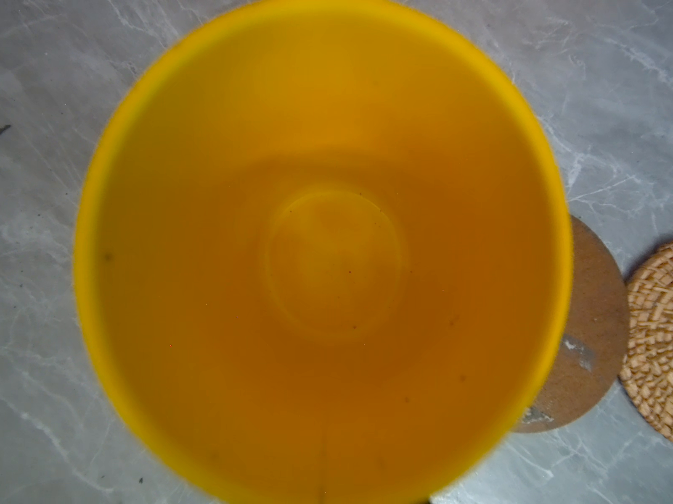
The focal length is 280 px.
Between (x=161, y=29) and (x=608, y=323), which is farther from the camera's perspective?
(x=161, y=29)

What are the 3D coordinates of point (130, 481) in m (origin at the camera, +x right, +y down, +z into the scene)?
(-0.108, 0.113, 0.154)

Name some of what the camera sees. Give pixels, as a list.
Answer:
- yellow cup (321, 261)

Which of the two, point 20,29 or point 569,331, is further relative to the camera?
point 20,29

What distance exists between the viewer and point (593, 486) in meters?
0.148

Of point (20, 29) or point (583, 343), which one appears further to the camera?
point (20, 29)

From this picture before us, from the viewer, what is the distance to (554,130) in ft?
0.518

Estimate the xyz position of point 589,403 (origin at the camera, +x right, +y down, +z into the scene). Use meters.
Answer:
(0.127, 0.071, 0.139)

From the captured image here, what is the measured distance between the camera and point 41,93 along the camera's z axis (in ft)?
0.544

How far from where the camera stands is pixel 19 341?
159mm

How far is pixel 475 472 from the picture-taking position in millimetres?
150

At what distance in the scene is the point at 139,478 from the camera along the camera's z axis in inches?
6.05

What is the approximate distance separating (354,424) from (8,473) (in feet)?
0.674

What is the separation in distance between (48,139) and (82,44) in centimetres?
5.5

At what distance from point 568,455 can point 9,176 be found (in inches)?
13.33

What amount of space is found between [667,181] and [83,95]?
0.336 m

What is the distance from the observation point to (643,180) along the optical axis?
0.508ft

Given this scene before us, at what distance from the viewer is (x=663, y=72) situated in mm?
158
